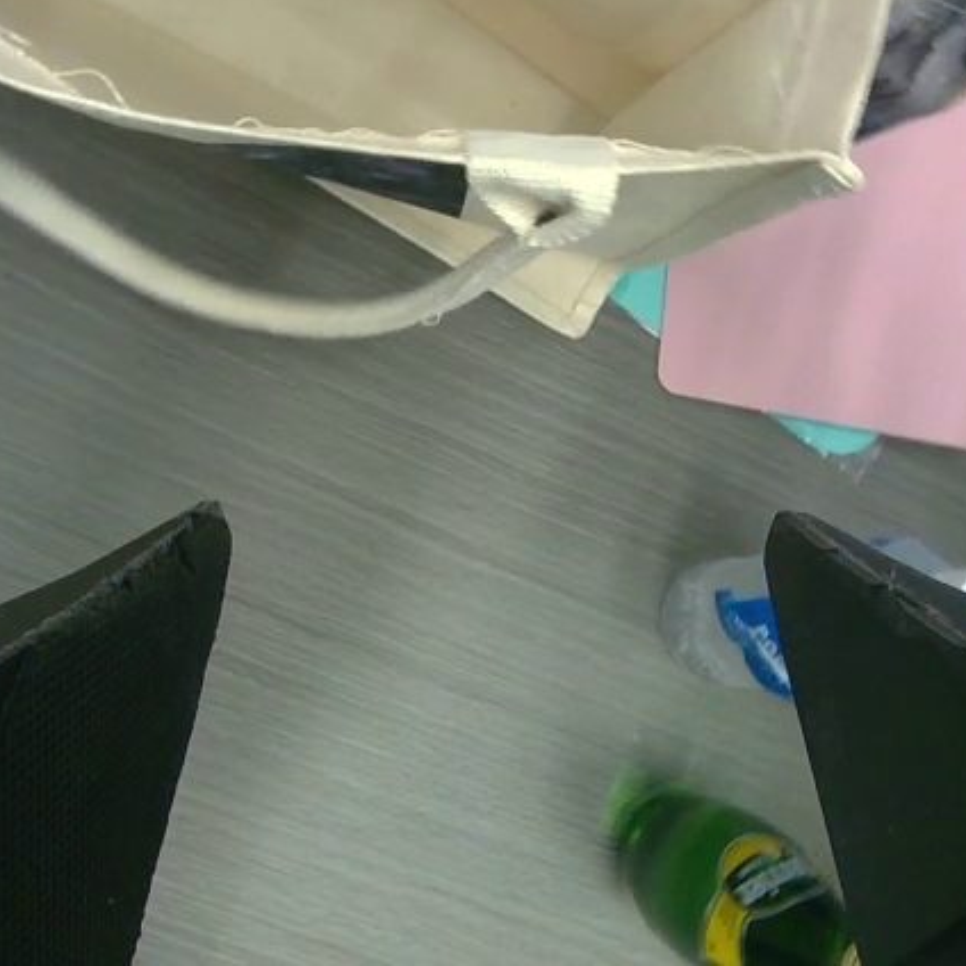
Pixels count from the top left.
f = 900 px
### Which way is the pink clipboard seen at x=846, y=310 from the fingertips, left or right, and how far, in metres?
0.20 metres right

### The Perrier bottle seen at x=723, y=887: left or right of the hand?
right

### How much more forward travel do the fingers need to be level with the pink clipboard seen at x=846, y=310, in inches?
approx. 12 inches

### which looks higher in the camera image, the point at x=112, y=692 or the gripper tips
the gripper tips

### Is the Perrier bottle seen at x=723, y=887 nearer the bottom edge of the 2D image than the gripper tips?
yes

